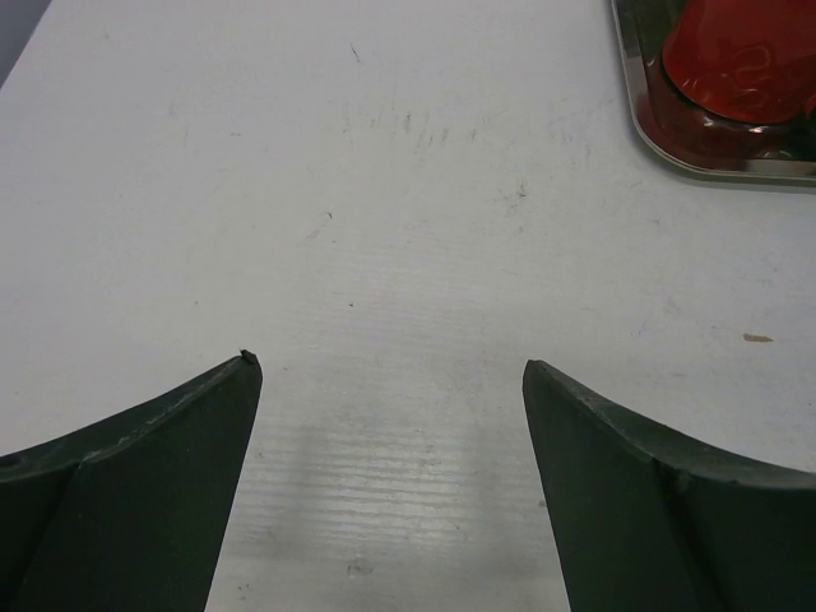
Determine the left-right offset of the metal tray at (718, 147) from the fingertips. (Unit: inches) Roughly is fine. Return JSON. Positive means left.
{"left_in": -7}
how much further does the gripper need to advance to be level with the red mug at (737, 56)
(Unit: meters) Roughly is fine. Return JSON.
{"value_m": 0.18}
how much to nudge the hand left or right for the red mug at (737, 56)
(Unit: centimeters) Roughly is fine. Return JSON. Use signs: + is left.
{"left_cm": -17}
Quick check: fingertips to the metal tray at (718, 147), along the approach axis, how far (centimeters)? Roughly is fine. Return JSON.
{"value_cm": 15}
